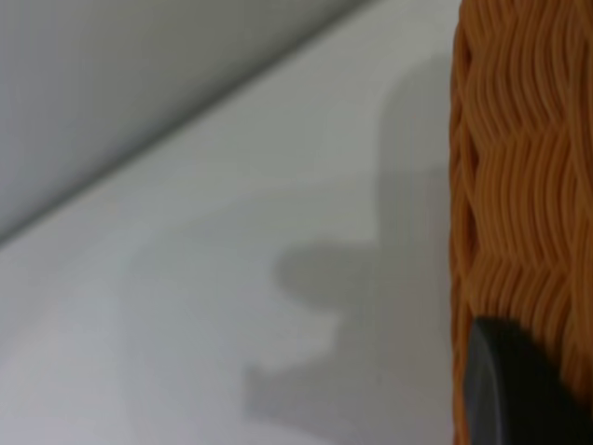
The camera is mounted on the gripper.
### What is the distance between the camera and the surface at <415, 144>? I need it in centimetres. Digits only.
32.2

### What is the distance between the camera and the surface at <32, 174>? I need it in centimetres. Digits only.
34.4

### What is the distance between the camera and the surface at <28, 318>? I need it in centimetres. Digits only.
33.6

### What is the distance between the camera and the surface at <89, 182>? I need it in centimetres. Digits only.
35.2

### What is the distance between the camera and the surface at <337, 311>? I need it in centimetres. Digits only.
31.2

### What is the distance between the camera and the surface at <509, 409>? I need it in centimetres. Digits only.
9.1

